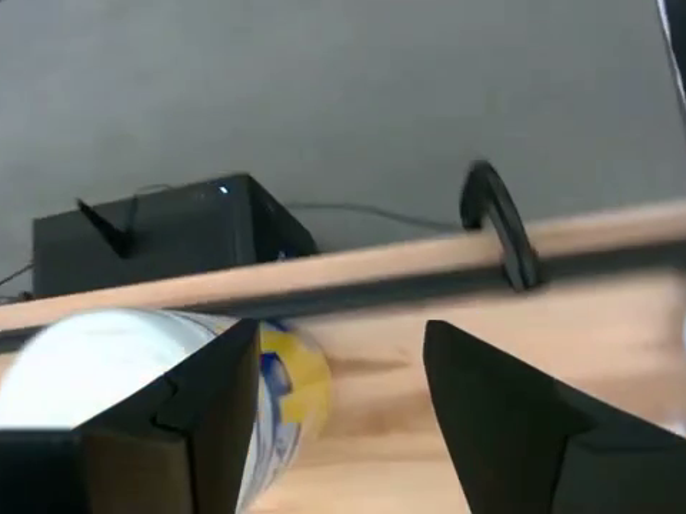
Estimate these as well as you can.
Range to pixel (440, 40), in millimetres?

1294 mm or so.

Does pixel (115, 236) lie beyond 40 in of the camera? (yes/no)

no

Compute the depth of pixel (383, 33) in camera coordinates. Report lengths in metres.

The depth is 1.325 m.

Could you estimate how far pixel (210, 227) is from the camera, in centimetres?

The camera is 71.4 cm from pixel (210, 227).

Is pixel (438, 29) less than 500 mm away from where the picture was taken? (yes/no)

no

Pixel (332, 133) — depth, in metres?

That's 1.292 m.

